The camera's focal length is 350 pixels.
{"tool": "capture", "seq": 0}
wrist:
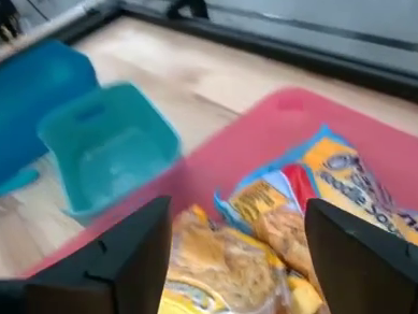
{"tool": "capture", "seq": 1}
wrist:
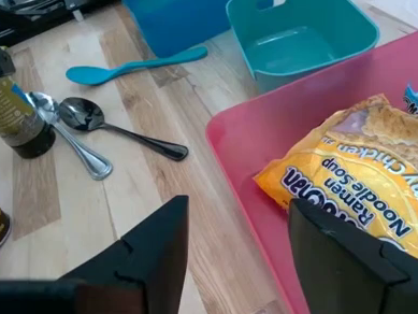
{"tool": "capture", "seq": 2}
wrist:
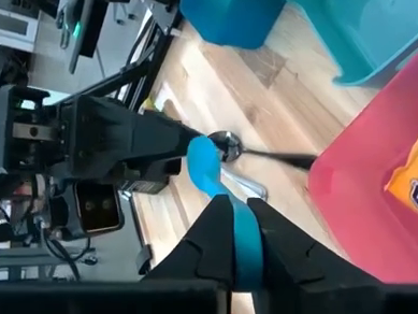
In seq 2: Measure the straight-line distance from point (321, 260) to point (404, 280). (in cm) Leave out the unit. 19.0
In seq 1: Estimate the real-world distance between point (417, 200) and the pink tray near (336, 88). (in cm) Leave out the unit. 10.5
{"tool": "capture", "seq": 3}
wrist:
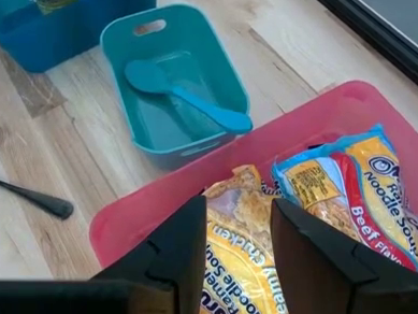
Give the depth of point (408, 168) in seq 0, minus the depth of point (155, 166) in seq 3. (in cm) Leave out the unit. -11.4
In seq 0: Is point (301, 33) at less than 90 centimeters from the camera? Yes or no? no
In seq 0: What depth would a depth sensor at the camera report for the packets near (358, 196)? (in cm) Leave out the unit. 20.8
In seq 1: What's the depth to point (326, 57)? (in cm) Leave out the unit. 35.8
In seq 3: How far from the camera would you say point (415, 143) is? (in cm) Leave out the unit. 27.7
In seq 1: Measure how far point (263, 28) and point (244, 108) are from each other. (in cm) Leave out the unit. 18.7
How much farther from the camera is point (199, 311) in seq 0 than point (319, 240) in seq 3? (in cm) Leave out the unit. 11.7
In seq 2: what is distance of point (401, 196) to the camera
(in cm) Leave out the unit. 23.5
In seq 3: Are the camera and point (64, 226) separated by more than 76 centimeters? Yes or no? no
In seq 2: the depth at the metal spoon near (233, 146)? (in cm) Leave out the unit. 41.9
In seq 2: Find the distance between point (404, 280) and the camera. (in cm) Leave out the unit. 21.7
